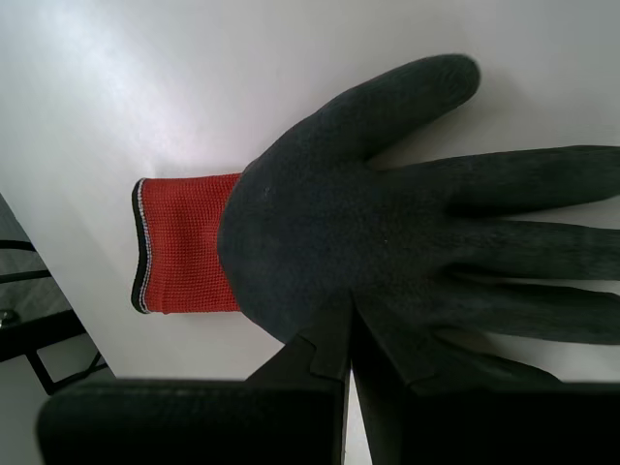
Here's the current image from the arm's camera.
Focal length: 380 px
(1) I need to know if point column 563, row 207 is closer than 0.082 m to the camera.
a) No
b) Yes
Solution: a
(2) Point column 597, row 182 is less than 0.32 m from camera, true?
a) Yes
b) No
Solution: a
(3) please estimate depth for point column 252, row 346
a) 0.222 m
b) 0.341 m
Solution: a
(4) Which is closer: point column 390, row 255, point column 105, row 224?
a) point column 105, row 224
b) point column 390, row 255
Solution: b
